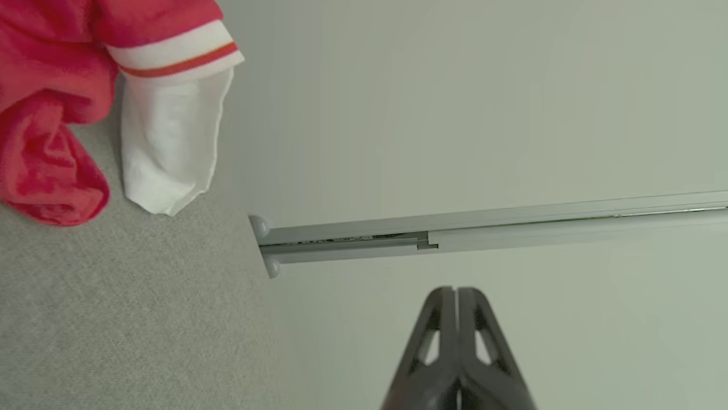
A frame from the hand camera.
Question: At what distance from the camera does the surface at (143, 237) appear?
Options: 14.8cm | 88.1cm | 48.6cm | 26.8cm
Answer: 26.8cm

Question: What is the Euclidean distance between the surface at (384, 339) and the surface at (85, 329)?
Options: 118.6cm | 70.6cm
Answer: 70.6cm

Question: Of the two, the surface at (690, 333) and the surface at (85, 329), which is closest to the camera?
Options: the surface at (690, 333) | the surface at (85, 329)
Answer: the surface at (85, 329)

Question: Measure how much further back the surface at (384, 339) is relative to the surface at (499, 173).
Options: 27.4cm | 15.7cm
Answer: 15.7cm

